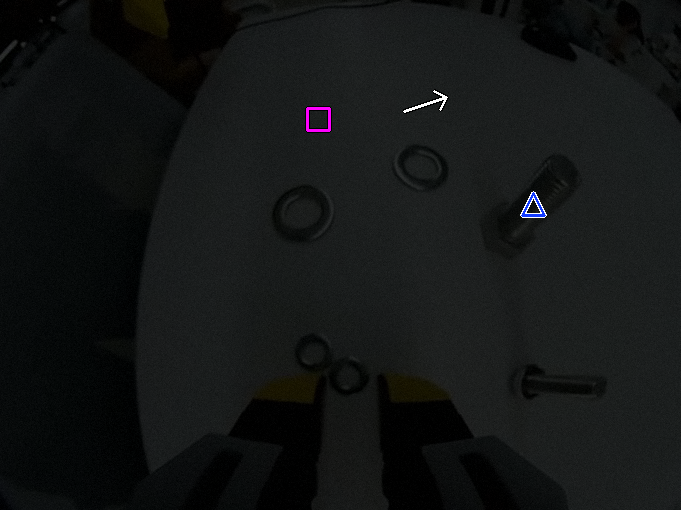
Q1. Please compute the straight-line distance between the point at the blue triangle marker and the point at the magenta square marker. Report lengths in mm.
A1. 153 millimeters

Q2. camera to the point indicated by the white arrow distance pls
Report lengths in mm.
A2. 187 millimeters

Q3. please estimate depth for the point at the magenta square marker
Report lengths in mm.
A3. 184 millimeters

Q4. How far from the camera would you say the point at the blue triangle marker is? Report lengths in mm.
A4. 101 millimeters

